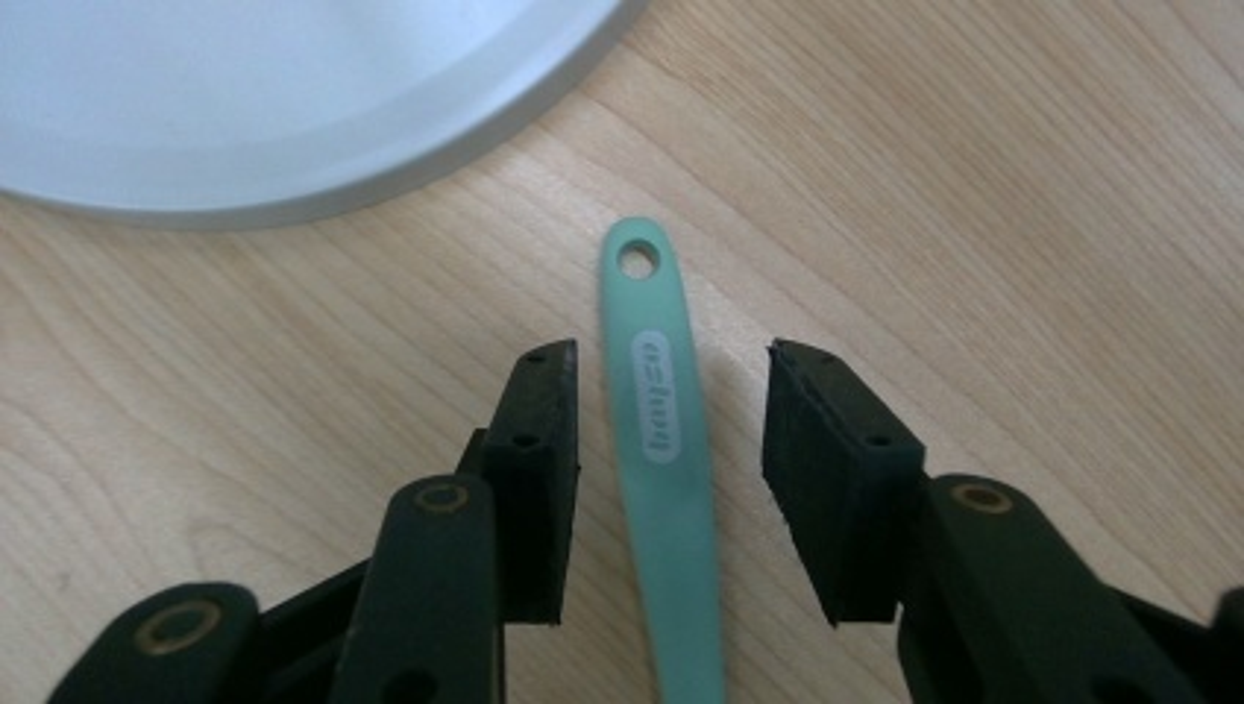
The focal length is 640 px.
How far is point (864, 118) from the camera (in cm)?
13.2
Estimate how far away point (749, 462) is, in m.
0.128
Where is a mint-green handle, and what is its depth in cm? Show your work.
Pixel: (649, 347)
Endpoints: (621, 467), (708, 456)
Size in the image = √((708 − 621)² + (467 − 456)²) = 88 px
Actual size ≈ 1.7 cm
Depth = focal length × actual size ÷ size in the image = 640 × 1.7 ÷ 88 = 12.4 cm
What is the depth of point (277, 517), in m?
0.124
